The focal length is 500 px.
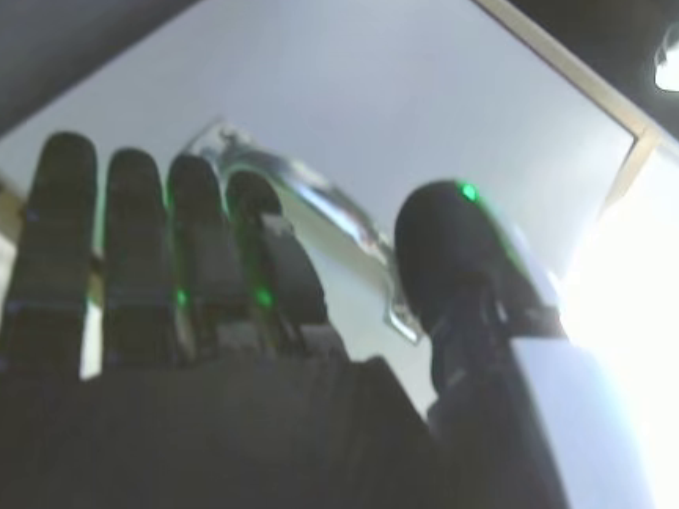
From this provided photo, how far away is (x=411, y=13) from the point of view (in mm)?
314

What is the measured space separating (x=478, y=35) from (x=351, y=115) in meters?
0.110

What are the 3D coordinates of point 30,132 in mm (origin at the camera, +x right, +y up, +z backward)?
(-132, 52, -213)

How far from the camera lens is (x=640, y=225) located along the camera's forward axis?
2.065 feet

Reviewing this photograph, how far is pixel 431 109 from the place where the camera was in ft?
0.974

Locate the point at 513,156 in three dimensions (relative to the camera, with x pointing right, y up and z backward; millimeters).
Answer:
(103, 58, -303)

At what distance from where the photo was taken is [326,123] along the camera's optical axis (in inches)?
10.74

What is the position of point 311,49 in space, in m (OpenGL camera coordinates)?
(-0.015, 0.112, -0.284)

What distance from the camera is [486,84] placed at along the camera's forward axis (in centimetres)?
31.4

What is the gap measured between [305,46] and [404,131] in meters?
0.071

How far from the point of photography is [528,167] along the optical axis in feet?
0.994

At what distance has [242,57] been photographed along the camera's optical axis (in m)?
0.268

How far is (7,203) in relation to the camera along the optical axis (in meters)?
0.234

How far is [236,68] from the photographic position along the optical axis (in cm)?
26.5

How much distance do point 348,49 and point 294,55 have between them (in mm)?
33

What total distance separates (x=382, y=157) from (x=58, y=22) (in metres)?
0.161

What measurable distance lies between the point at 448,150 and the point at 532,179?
5.5 cm

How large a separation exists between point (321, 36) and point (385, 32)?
0.041 m
